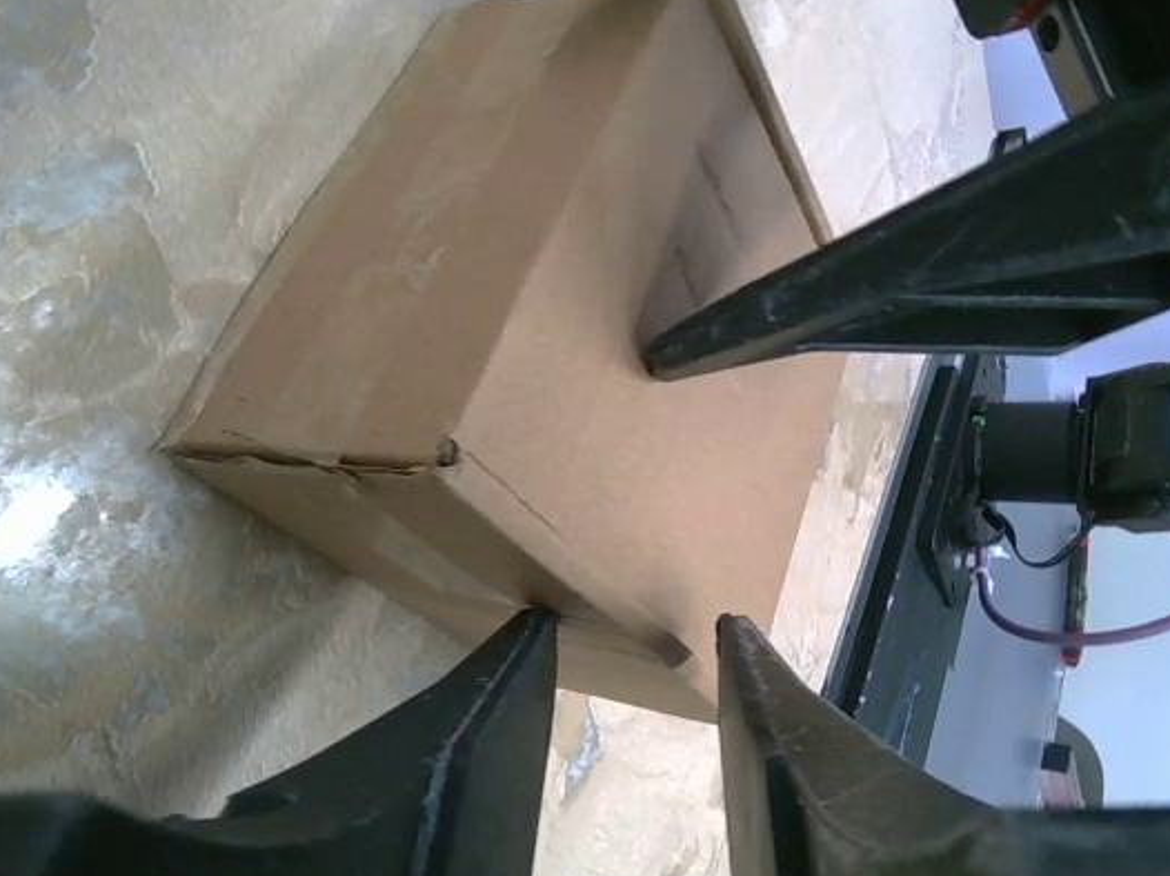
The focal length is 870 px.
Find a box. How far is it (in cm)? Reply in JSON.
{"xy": [428, 396], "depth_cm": 11.2}
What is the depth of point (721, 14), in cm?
15.4
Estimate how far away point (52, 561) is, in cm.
12.2
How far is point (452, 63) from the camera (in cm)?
16.2
